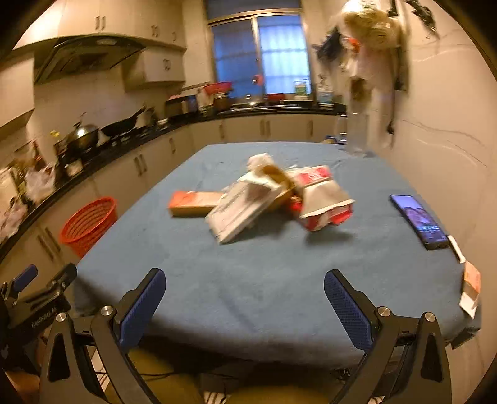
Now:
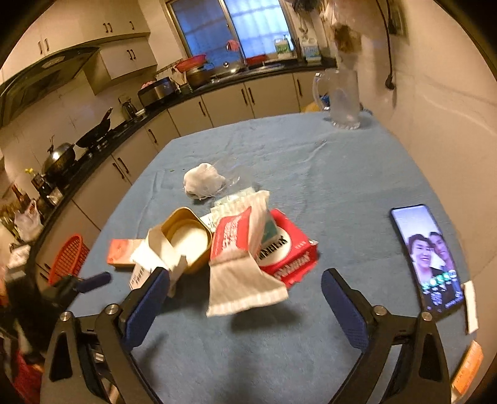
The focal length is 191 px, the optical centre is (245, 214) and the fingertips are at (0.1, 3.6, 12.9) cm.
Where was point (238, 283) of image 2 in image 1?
[324, 197]
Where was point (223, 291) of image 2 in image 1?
[314, 201]
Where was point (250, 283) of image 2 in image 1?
[331, 197]
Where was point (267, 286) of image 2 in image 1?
[341, 198]
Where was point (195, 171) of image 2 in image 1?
[260, 156]
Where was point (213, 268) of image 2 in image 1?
[307, 187]
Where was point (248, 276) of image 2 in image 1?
[330, 192]
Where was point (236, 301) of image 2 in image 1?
[322, 208]
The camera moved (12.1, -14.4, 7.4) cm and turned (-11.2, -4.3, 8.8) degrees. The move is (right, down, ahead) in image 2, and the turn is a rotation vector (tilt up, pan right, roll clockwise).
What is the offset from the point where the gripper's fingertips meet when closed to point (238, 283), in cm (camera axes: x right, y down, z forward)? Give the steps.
Same point in image 1: (324, 197)
Lens distortion: small
Corrected for the turn = (324, 197) rotated by (11.2, 4.3, -8.8) degrees = (339, 143)
Parallax in y = 143 - 283 = -140 px
Pixels from centre = 143 - 214 = -71 px
Depth = (focal length * move down - pixels from centre * move ahead) / parallax = (191 * (-14.4) - (-71) * 7.4) / (-140) = (-2750.4 - (-525.4)) / (-140) = -2225 / (-140) = 15.9 cm
Right of the camera ≈ -0.6 cm
Down from the camera ≈ 6.1 cm
Offset = (right, down, depth) - fingertips = (-0.6, 6.1, 15.9) - (0.1, 3.6, 12.9) = (-0.7, 2.5, 3.0) cm
Would the fingertips close on that exact spot? no
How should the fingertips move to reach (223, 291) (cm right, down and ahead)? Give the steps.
Same point in image 1: (314, 201)
Lens distortion: small
Corrected for the turn = (314, 201) rotated by (11.2, 4.3, -8.8) degrees = (328, 149)
Parallax in y = 149 - 291 = -142 px
Pixels from centre = 149 - 214 = -65 px
Depth = (focal length * move down - pixels from centre * move ahead) / parallax = (191 * (-14.4) - (-65) * 7.4) / (-142) = (-2750.4 - (-481)) / (-142) = -2269.4 / (-142) = 16.0 cm
Right of the camera ≈ -2.0 cm
Down from the camera ≈ 6.9 cm
Offset = (right, down, depth) - fingertips = (-2.0, 6.9, 16.0) - (0.1, 3.6, 12.9) = (-2.1, 3.3, 3.1) cm
Would the fingertips close on that exact spot? no
